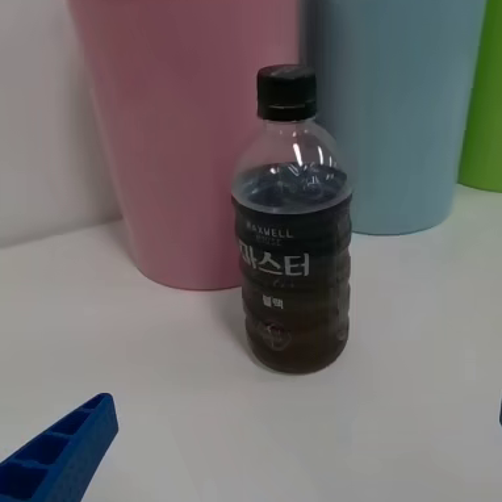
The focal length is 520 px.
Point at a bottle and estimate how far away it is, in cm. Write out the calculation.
Position in the image: (292, 228)
Opposite edges: (234, 220), (350, 220)
Apparent span = 350 - 234 = 116 px
True span ≈ 6.5 cm
Depth = focal length * true span / apparent span = 520 * 6.5 / 116 = 29.1 cm
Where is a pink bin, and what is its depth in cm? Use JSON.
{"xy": [171, 112], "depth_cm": 32.9}
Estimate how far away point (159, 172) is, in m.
0.356
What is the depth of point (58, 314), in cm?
38.9
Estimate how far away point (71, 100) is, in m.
0.440
